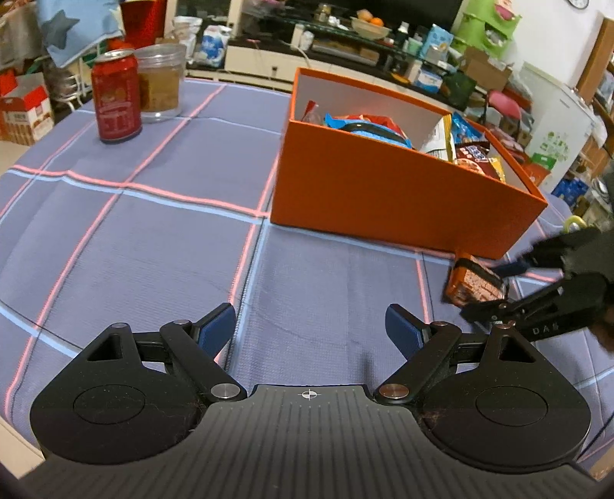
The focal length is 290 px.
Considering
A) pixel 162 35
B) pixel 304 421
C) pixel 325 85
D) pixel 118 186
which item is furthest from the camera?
pixel 162 35

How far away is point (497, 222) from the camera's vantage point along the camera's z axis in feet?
0.824

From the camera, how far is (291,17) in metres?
1.229

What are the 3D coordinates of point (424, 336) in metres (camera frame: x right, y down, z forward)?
(0.042, 0.037, 0.100)

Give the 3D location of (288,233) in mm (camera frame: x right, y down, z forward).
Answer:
(-23, -7, 258)

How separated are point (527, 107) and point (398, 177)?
1.947 meters

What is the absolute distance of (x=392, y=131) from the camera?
246mm

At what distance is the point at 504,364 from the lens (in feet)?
0.203

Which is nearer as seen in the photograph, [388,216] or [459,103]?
[388,216]

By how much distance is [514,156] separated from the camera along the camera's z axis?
1202 mm

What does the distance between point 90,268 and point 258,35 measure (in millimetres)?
1688

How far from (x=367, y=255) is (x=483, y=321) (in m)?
0.125

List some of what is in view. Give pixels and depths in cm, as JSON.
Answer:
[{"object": "checked table", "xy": [154, 238], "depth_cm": 21.7}]

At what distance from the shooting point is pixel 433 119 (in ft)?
1.116

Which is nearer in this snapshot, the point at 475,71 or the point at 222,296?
the point at 222,296

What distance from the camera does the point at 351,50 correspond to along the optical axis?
1.336m

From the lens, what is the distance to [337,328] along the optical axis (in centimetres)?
20.6

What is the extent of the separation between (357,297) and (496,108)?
1635 millimetres
